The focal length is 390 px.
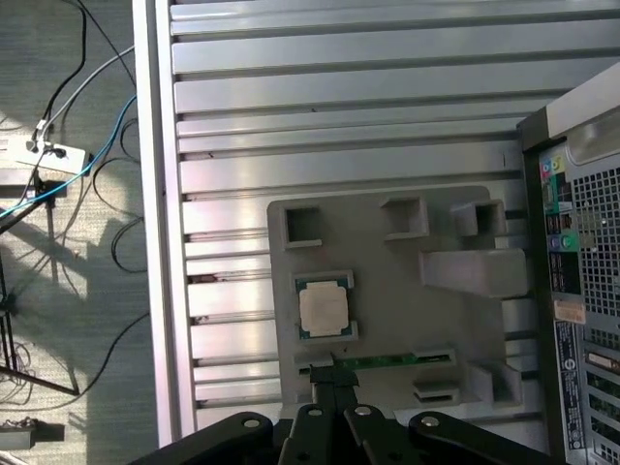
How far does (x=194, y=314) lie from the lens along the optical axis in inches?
14.35

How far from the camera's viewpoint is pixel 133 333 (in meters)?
1.167

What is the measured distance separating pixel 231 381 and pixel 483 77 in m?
0.389

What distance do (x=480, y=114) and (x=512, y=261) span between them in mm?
210

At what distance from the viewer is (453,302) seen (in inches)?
14.39

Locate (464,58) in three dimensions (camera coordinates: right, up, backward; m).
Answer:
(0.157, 0.180, -0.382)

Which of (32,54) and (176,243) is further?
(32,54)

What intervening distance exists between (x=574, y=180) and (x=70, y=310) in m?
1.304

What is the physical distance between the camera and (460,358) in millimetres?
363

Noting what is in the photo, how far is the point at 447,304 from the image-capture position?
1.198 ft

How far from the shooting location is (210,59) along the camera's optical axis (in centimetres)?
37.6

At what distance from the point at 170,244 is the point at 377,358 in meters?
0.223

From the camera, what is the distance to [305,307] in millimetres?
347

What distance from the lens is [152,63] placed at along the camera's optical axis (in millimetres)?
373

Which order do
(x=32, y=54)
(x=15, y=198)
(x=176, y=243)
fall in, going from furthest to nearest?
(x=32, y=54) → (x=15, y=198) → (x=176, y=243)

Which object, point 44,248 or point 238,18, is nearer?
point 238,18

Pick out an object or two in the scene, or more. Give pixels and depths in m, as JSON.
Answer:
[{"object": "green strip", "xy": [387, 361], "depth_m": 0.350}]

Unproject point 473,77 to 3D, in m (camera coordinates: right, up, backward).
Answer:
(0.165, 0.160, -0.381)
